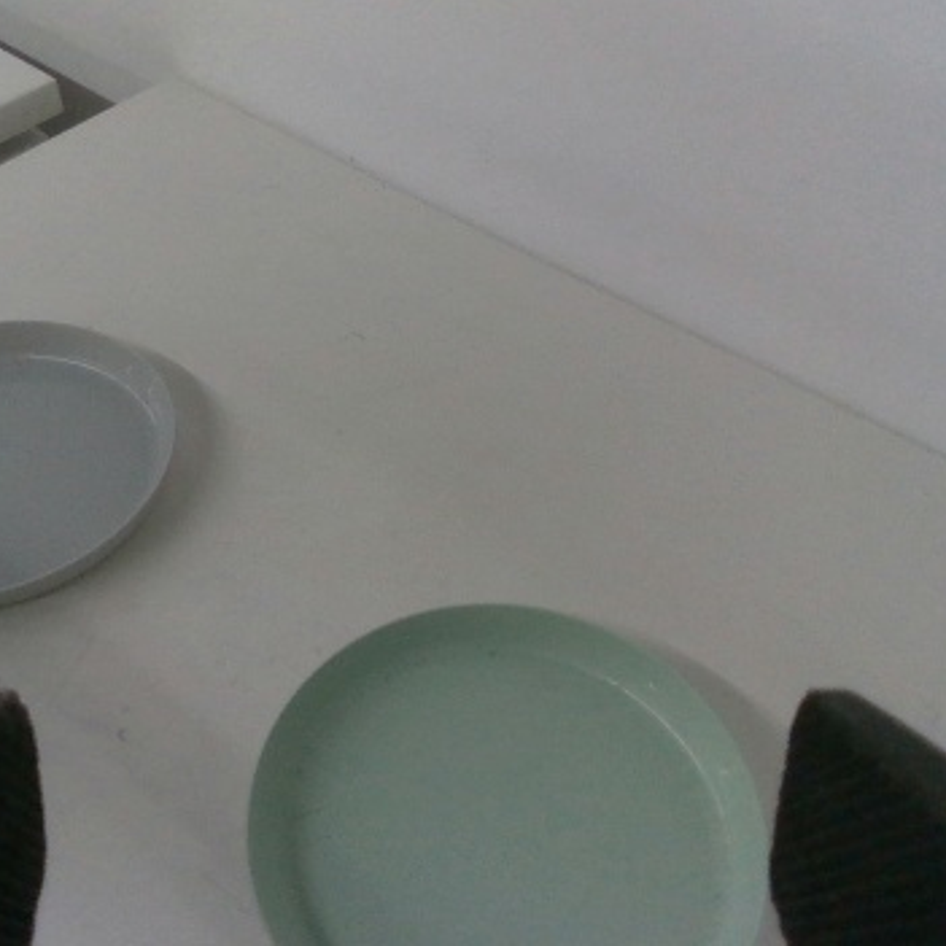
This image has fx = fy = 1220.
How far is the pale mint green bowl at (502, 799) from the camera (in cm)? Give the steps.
Physical span ≈ 19.2 cm
Opposite edges: (257, 776), (747, 776)
Span in the image = 747 - 257 = 490 px
Distance = focal length × physical span / span in the image = 1220 × 19.2 / 490 = 47.8 cm
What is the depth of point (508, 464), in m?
0.604
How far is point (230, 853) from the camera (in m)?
0.468
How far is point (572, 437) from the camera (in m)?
0.615
